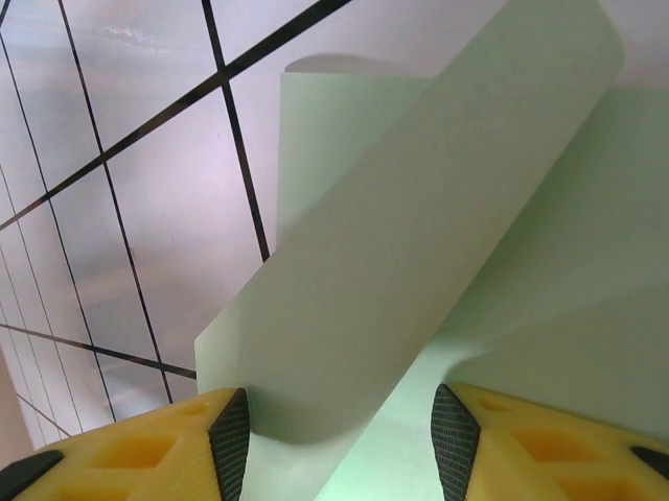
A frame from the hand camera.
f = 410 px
[request] Would you say the paper plane at (439, 230) is left or right of the gripper?
Options: left | right
[reply] right
[request] Determine the vertical component, in the gripper camera image, of the paper plane at (439, 230)'s offset from the gripper's pointing line.
Options: down 4.3cm | up 4.3cm
[reply] up 4.3cm
